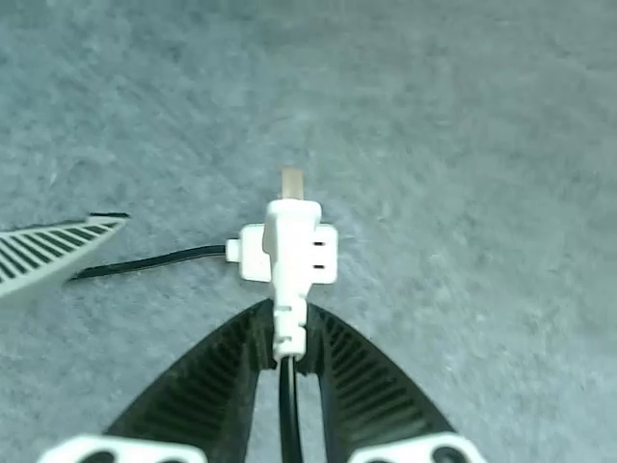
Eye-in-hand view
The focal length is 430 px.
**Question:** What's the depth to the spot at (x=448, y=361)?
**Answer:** 24.8 cm

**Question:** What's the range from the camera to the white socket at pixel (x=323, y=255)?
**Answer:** 22.0 cm

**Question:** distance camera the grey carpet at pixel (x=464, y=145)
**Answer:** 23.9 cm

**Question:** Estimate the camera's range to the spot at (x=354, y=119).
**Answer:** 23.3 cm

